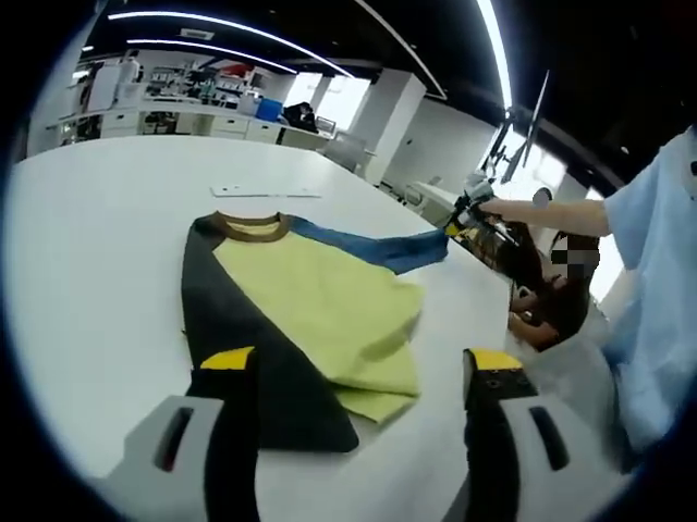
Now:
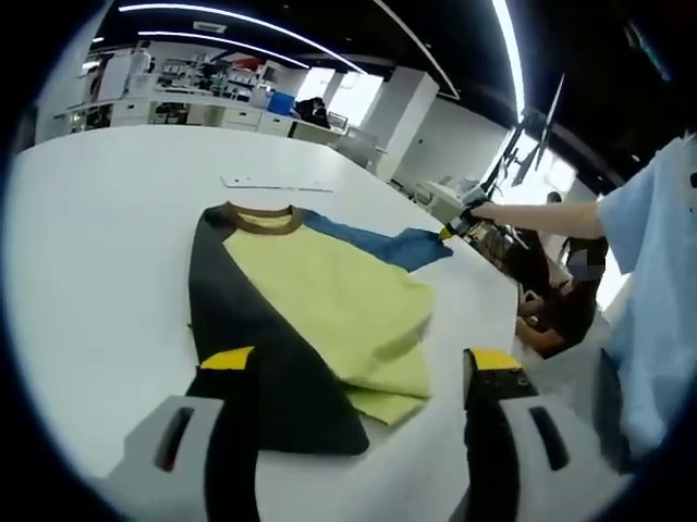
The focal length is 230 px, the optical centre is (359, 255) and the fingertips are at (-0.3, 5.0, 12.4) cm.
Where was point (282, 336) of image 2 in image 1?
[271, 339]
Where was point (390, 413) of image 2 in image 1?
[379, 411]
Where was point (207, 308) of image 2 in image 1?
[200, 314]
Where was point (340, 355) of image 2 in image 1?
[327, 355]
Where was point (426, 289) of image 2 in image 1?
[414, 290]
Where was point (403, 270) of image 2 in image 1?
[390, 271]
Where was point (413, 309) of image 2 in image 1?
[400, 309]
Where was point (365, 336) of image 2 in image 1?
[351, 337]
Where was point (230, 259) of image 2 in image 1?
[220, 267]
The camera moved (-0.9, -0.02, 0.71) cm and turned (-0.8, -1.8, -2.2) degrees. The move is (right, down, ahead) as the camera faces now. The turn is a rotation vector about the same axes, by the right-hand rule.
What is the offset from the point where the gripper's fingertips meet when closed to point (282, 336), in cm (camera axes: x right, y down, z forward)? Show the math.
Same point in image 1: (271, 339)
Lens distortion: small
Without the rotation = (271, 339) rotated by (0.8, 1.8, 2.2) degrees = (277, 331)
Parallax in x = 277 - 282 = -5 px, too small to triangulate
Depth ~ 16.0 cm
Right of the camera ~ -5.8 cm
Down from the camera ~ 6.1 cm
From the fingertips = (right, down, depth) - fingertips = (-5.8, 6.1, 16.0) - (-0.3, 5.0, 12.4) = (-5.5, 1.1, 3.6) cm
Between the fingers? no
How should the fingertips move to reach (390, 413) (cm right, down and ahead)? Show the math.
Same point in image 1: (379, 411)
Lens distortion: too large to triangulate
Depth ~ 16.0 cm
Right of the camera ~ 2.7 cm
Down from the camera ~ 13.4 cm
From the fingertips = (right, down, depth) - fingertips = (2.7, 13.4, 16.0) - (-0.3, 5.0, 12.4) = (3.0, 8.4, 3.6) cm
Between the fingers? no
